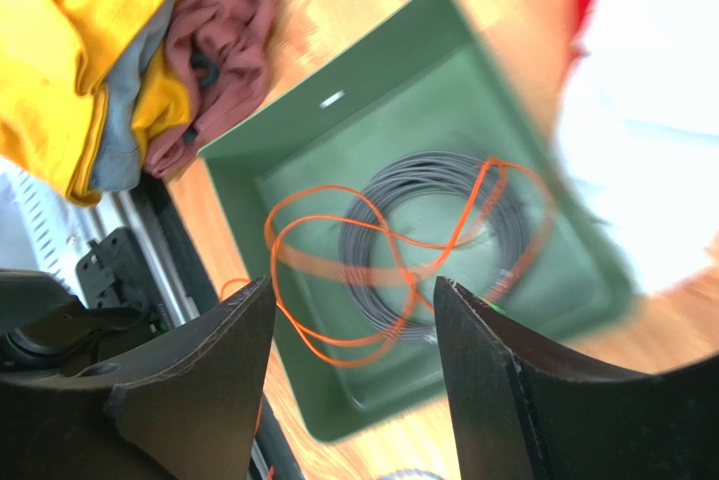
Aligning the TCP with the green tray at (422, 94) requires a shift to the right.
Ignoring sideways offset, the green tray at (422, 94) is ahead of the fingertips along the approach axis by 18.3 cm.
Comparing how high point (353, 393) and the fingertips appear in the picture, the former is lower.
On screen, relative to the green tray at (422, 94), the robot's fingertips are lower.
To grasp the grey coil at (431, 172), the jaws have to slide right.
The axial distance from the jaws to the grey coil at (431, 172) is 13.2 cm.
